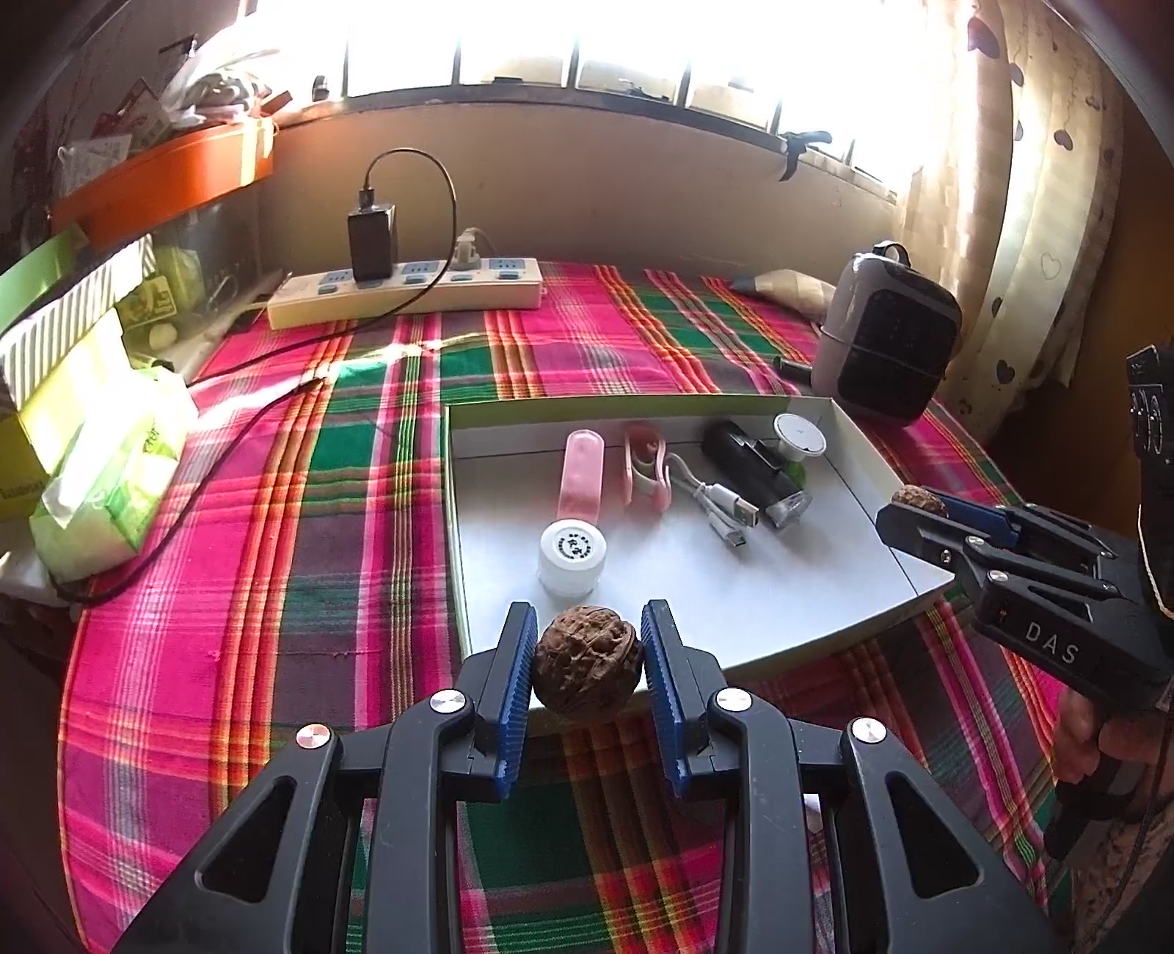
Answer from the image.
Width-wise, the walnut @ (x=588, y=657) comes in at 2.6 cm.
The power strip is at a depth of 34.7 cm.
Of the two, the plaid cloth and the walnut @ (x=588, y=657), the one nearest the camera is the walnut.
